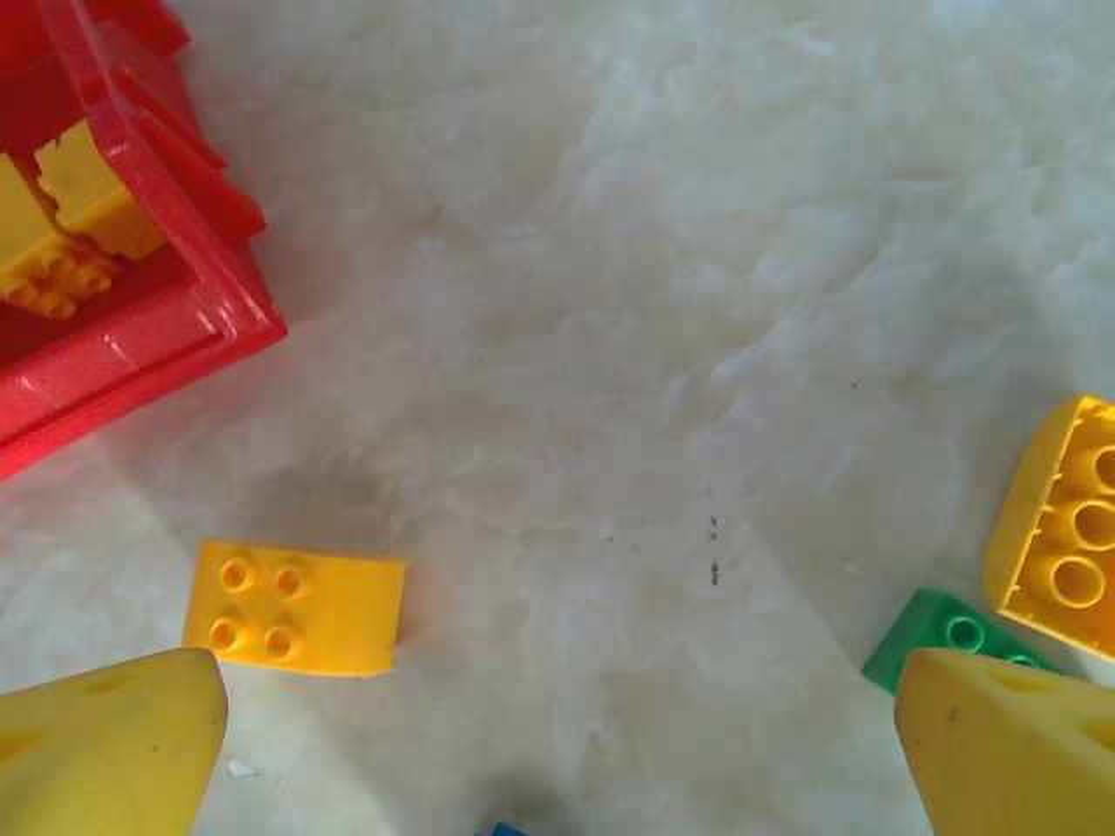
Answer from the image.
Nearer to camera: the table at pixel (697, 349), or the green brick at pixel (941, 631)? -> the green brick
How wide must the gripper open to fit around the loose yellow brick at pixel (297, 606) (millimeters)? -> about 31 mm
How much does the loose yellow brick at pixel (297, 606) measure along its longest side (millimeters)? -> about 59 mm
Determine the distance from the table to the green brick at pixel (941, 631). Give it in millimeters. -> about 106 mm
